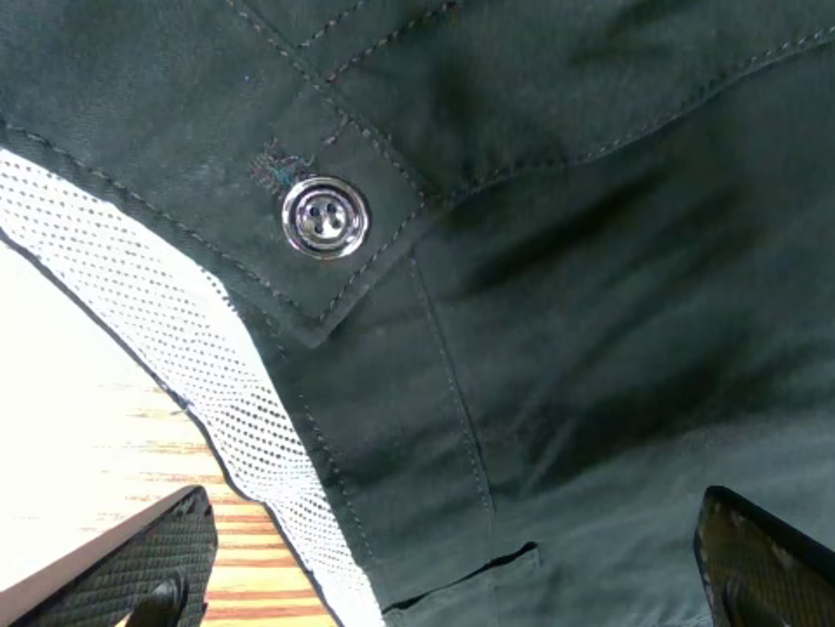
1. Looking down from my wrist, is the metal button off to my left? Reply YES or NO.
YES
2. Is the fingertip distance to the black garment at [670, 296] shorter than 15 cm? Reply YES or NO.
YES
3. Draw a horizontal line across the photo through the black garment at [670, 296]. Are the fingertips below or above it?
below
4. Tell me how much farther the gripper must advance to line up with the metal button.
3.6 cm
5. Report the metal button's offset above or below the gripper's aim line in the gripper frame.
4.1 cm up
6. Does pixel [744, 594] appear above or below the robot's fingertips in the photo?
below
